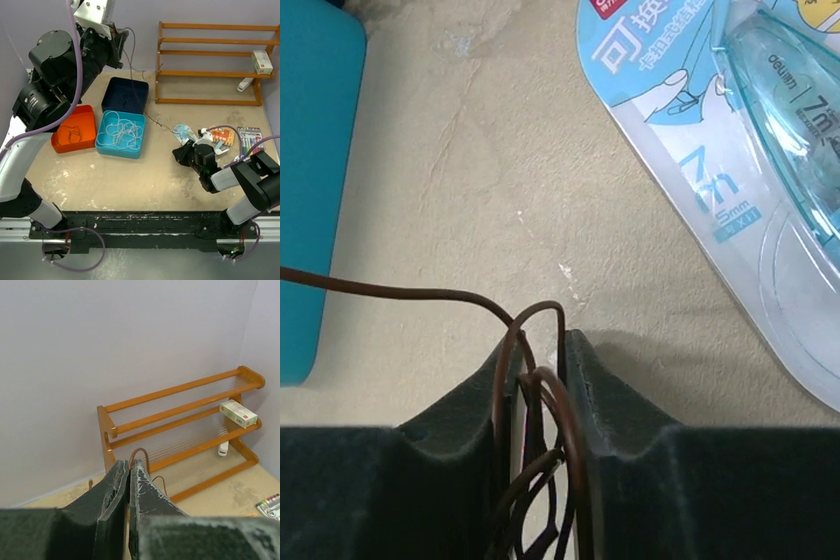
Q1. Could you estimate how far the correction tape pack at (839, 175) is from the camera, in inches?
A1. 4.0

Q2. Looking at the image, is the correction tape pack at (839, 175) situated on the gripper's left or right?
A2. right

